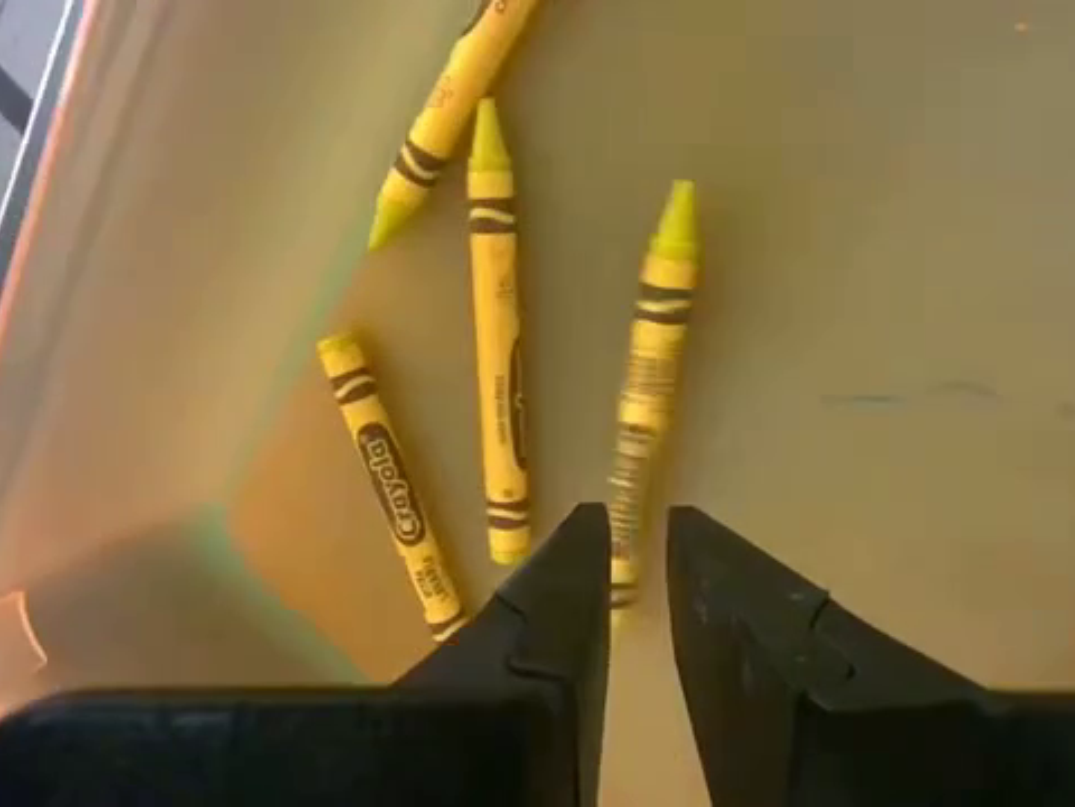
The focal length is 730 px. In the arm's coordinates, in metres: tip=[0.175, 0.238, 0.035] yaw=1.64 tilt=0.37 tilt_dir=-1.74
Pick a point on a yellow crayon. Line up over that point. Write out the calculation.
Yellow crayon: pixel (650, 368)
Going straight down, the gripper lands at: (692, 461)
Error right in the image ≈ -0.008 m
Error up in the image ≈ 0.019 m
Image right, in the arm's axes = (cos(yaw), sin(yaw)) = (cos(1.64), sin(1.64)) = (-0.069, 0.998)
Image up, in the arm's axes = (-sin(yaw), cos(yaw)) = (-0.998, -0.069)
Move = error right · image right + error up · image up = -0.008 · (-0.069, 0.998) + 0.019 · (-0.998, -0.069) = (-0.018, -0.009) m
Goal = tip + move = (0.175, 0.238) + (-0.018, -0.009) = (0.157, 0.229) m
Length of the move = √((-0.018)² + (-0.009)²) = 0.02012 m
Lined up before the move (within 0.02 m)? 0.02012 ≥ 0.02, so no
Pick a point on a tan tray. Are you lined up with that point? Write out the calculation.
Tan tray: pixel (926, 267)
Going straight down, the gripper lands at: (692, 461)
Error right in the image ≈ 0.038 m
Error up in the image ≈ 0.037 m
Image right, in the arm's axes = (cos(yaw), sin(yaw)) = (cos(1.64), sin(1.64)) = (-0.069, 0.998)
Image up, in the arm's axes = (-sin(yaw), cos(yaw)) = (-0.998, -0.069)
Move = error right · image right + error up · image up = 0.038 · (-0.069, 0.998) + 0.037 · (-0.998, -0.069) = (-0.040, 0.035) m
Goal = tip + move = (0.175, 0.238) + (-0.040, 0.035) = (0.135, 0.273) m
Length of the move = √((-0.040)² + 0.035²) = 0.053 m
Lined up (within 0.02 m)? 0.053 ≥ 0.02, so no
